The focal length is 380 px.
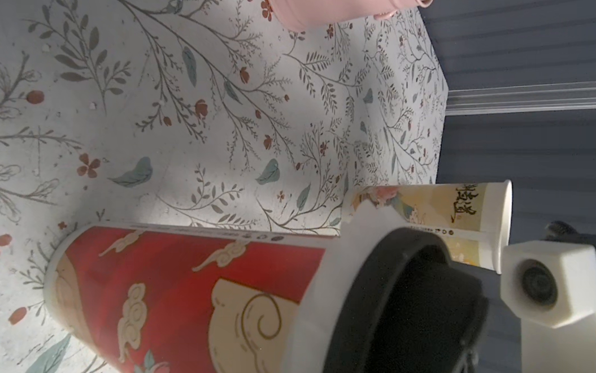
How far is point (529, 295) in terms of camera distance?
159 millimetres

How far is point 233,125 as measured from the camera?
292 millimetres

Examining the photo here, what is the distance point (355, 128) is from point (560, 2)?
37.6 centimetres

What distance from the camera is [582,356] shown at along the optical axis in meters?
0.146

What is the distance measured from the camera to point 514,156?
80.0 centimetres

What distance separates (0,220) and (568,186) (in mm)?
864

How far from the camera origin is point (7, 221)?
0.554 ft

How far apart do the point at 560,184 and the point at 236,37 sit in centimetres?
72.1

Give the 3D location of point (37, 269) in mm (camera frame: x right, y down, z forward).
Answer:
(-128, 38, 180)

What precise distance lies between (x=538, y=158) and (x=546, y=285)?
0.736 m

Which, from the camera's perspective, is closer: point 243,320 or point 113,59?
point 243,320

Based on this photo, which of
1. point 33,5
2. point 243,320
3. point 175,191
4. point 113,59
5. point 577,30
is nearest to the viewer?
point 243,320

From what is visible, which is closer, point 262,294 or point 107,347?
point 262,294

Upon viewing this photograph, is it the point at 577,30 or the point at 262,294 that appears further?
the point at 577,30

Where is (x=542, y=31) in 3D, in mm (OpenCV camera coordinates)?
(394, -232, 645)

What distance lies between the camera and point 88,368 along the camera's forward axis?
202 mm

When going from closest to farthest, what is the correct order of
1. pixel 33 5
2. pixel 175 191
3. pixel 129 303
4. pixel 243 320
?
pixel 243 320, pixel 129 303, pixel 33 5, pixel 175 191

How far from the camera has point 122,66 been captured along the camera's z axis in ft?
0.702

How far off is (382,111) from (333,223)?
0.188 meters

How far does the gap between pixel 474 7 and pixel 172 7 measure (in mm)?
546

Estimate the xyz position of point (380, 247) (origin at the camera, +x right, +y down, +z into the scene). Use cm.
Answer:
(2.0, 1.4, 9.2)

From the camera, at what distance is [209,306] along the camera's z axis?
11.1 cm

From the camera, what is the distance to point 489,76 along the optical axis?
791mm
